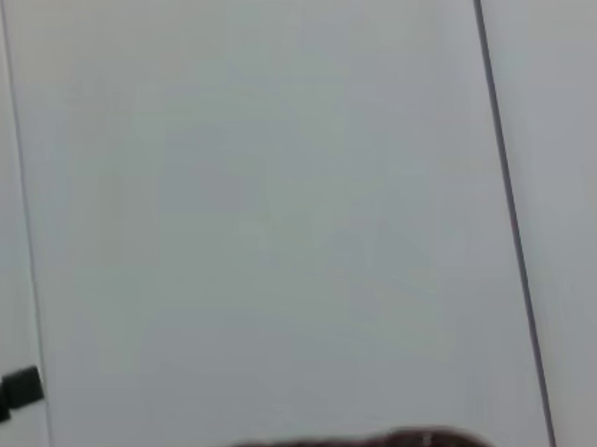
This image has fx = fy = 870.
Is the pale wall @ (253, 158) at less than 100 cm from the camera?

yes

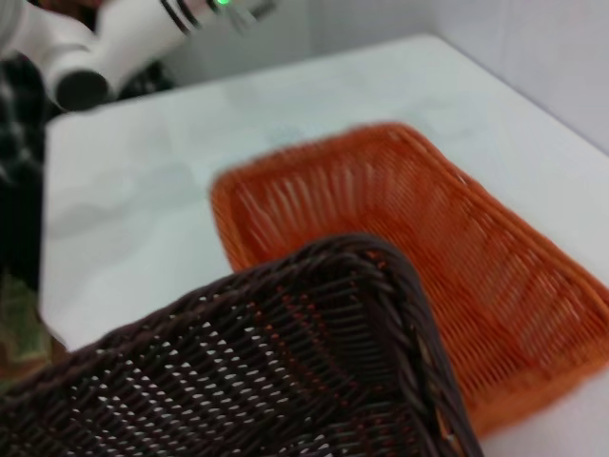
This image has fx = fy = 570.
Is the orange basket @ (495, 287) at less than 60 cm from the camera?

yes

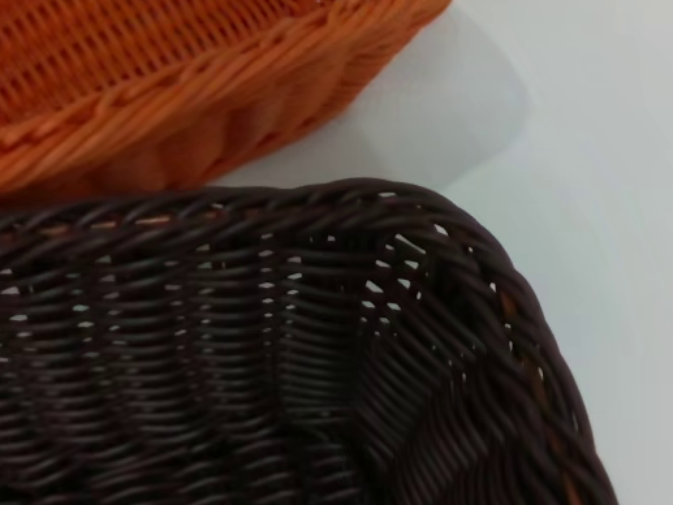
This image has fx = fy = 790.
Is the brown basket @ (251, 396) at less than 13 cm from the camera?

no

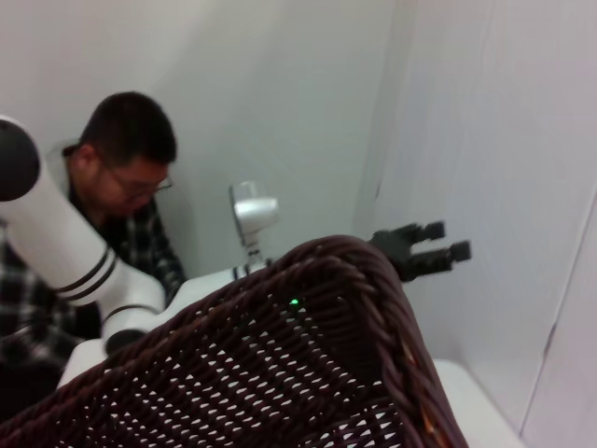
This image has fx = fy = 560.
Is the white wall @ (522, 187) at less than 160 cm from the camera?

yes

